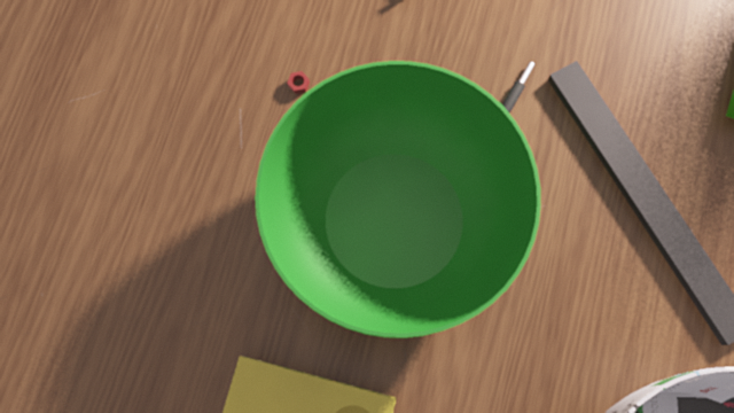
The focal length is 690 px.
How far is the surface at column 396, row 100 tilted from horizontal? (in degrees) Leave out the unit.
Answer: 66
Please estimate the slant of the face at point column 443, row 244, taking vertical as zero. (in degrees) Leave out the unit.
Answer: 90
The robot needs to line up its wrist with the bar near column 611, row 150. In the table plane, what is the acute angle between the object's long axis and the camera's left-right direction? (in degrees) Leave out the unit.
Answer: 61
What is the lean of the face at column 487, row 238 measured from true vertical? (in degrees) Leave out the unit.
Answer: 40
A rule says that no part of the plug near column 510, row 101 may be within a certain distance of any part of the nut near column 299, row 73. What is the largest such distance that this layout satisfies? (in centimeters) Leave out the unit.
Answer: 13
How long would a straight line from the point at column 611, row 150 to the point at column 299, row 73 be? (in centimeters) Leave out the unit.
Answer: 21
